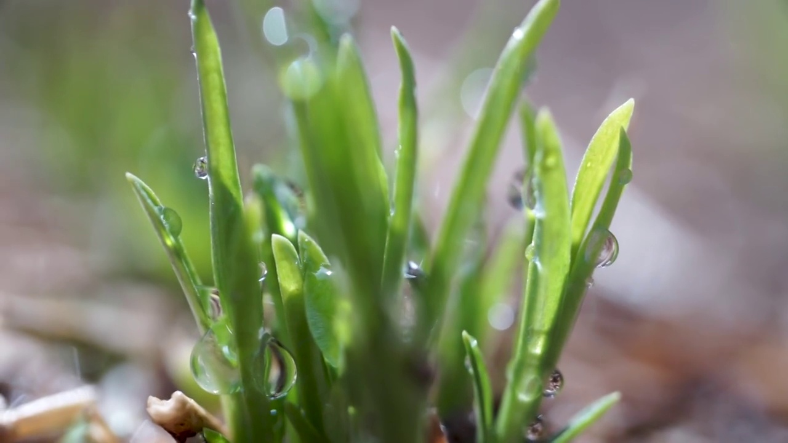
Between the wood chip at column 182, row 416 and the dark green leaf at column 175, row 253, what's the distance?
1.6cm
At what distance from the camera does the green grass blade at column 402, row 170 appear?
8.9cm
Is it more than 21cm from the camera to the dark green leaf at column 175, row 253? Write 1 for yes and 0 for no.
0
